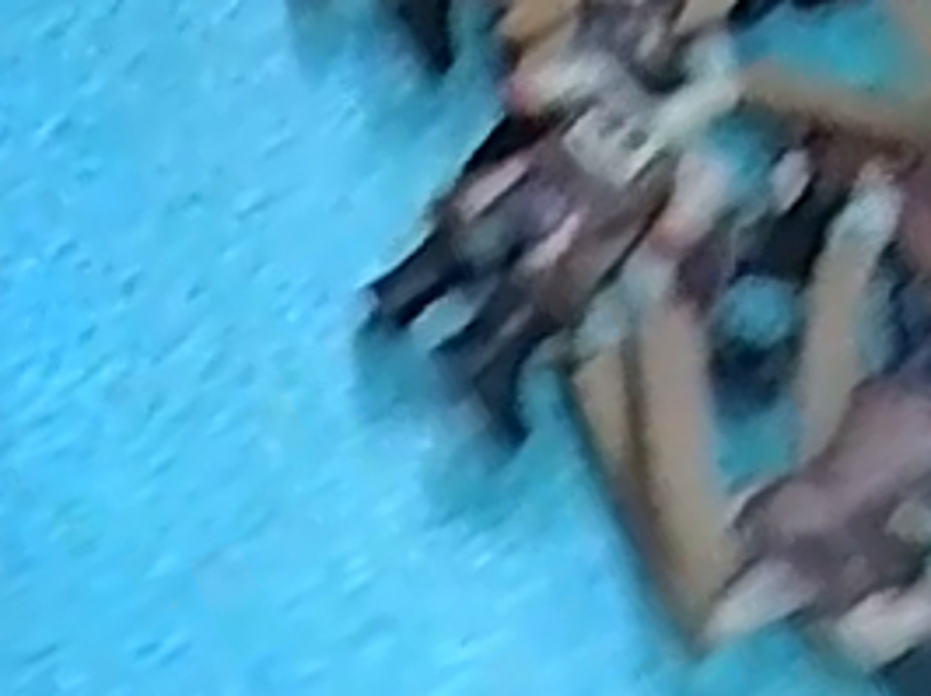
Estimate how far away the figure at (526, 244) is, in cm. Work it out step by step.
Edges: (717, 68), (481, 424)
Physical span ≈ 6.5 cm
Apparent span = √((717 - 481)² + (424 - 68)²) = 427 px
Focal length ≈ 2100 px
Distance = focal length × physical span / apparent span = 2100 × 6.5 / 427 = 32.0 cm
